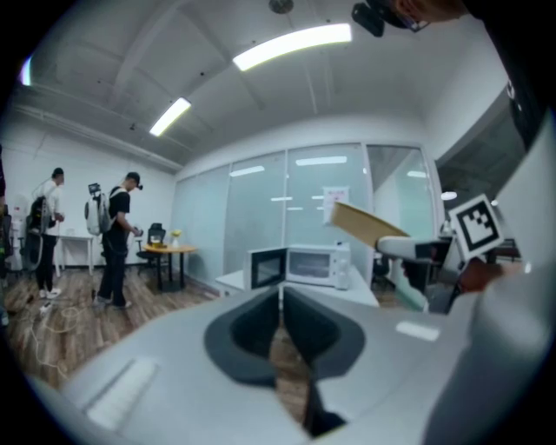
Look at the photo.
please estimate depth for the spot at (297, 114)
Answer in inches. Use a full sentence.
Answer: From the lens, the spot at (297, 114) is about 72.6 in away.
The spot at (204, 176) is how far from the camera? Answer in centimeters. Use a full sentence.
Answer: The camera sees the spot at (204, 176) at a depth of 249.6 cm.
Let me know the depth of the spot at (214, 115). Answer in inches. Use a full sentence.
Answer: From where the picture was taken, the spot at (214, 115) is about 87.4 in away.
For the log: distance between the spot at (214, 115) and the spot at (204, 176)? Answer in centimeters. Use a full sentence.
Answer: The estimated distance from the spot at (204, 176) to the spot at (214, 115) is 142.5 cm.
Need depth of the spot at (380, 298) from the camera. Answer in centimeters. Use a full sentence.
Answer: The spot at (380, 298) sits 166.2 cm from the camera.
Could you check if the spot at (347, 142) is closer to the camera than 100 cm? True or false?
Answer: false
